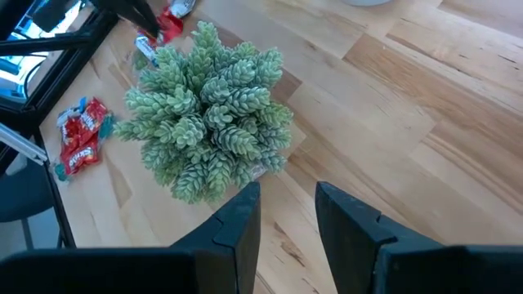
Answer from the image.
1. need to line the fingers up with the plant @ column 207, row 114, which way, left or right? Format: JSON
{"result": "left"}
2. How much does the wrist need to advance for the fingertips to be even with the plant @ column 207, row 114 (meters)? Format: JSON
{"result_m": 0.09}
